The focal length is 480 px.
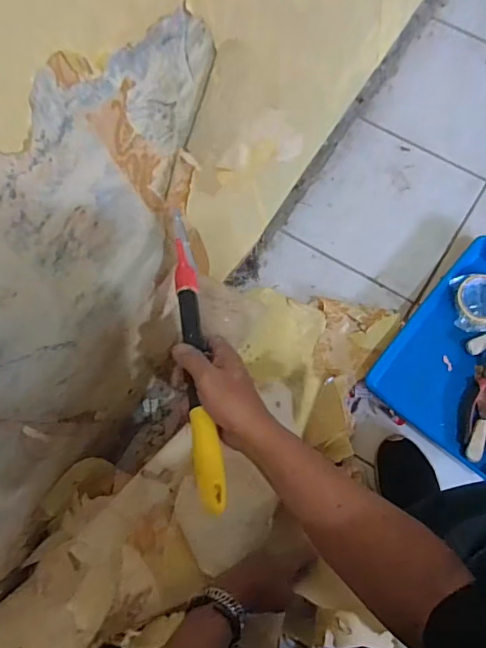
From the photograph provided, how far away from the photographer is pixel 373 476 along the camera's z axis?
77.8 cm

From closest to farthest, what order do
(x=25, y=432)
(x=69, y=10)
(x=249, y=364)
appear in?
(x=69, y=10)
(x=25, y=432)
(x=249, y=364)

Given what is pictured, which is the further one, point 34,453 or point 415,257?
point 415,257

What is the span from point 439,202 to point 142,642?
2.925ft

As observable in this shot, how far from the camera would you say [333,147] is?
1.017 metres

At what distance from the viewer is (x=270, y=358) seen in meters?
0.892

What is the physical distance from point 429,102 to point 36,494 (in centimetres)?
103.8

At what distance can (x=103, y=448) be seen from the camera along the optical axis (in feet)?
2.765

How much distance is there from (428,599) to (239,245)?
65.4 centimetres

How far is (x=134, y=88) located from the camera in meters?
0.494

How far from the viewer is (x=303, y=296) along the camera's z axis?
93.4 centimetres

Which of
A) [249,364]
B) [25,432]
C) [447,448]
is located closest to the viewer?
[25,432]

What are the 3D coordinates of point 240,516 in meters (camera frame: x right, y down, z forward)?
(0.002, 0.254, 0.622)

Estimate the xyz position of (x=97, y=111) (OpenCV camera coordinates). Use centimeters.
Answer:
(-12.1, -18.3, 47.0)

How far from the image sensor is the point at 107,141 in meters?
0.501

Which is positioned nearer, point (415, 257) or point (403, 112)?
point (415, 257)

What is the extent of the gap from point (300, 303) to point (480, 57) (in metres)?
0.696

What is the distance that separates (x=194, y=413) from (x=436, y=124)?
85.4 centimetres

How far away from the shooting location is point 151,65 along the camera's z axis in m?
0.497

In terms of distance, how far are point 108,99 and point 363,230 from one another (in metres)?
0.587

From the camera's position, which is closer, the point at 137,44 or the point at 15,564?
the point at 137,44

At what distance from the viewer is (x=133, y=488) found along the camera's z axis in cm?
67.3

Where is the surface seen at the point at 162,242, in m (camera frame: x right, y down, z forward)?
(-0.098, -0.104, 0.679)
